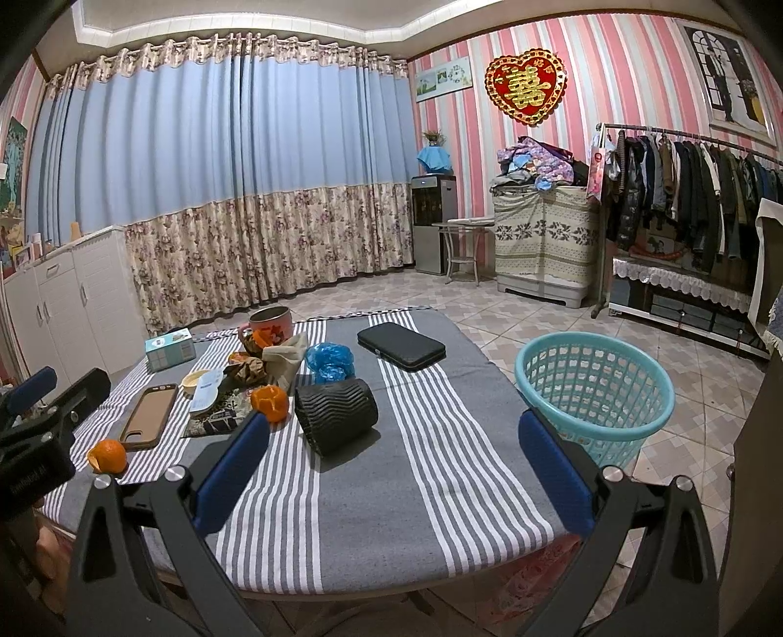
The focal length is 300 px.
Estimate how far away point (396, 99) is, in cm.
269.7
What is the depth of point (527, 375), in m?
0.418
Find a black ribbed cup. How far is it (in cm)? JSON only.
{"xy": [338, 409], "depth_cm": 28.0}
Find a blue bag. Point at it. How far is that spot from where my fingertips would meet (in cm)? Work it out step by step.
Where the fingertips would meet: at (395, 404), depth ≈ 12.9 cm
Blue bag: at (330, 361), depth ≈ 40.8 cm
Ahead = object depth - fingertip depth = 40.8 - 12.9 = 27.9 cm
Right of the fingertips ≈ -8.7 cm
Down from the fingertips ≈ 1.9 cm
Distance = sqrt(ahead^2 + right^2 + down^2) = sqrt(27.9^2 + (-8.7)^2 + 1.9^2) = 29.3 cm
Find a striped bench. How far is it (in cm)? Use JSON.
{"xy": [440, 490], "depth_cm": 23.0}
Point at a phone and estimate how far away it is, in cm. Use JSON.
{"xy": [149, 416], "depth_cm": 32.2}
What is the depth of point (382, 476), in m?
0.252
